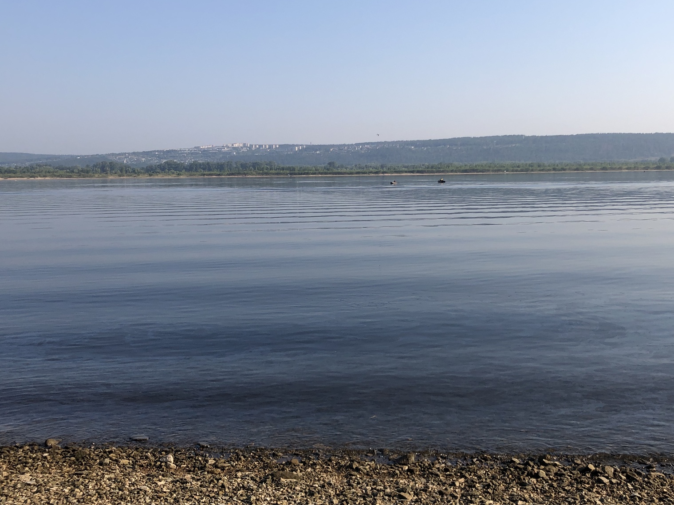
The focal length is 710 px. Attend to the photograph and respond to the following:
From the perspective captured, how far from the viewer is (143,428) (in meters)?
11.3

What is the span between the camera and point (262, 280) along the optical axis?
24.6 metres

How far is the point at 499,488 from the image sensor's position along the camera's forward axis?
8662mm

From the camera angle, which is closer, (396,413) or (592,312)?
(396,413)

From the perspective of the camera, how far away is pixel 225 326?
17.9 metres

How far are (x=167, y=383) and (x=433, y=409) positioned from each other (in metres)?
5.05

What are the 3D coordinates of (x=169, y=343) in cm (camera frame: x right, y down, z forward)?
(-377, 206, 1639)

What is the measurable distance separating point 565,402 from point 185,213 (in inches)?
1960

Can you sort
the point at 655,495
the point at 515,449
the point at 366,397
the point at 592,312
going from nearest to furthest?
1. the point at 655,495
2. the point at 515,449
3. the point at 366,397
4. the point at 592,312

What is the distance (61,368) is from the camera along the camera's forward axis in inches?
579

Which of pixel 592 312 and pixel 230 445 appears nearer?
pixel 230 445

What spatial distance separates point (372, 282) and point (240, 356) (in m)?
9.30

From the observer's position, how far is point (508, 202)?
68078 millimetres

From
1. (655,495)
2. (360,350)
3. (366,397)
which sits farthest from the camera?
(360,350)

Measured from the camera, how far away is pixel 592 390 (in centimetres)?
1246

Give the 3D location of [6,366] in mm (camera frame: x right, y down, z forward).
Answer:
(-6662, 2293, 14909)

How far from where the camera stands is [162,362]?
49.1ft

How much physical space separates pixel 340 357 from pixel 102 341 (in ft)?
18.9

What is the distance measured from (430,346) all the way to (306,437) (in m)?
5.48

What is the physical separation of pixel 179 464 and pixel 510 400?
220 inches

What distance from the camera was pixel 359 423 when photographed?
1124 centimetres

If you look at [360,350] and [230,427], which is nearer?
[230,427]

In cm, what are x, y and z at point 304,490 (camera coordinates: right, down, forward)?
(-39, 289, 879)
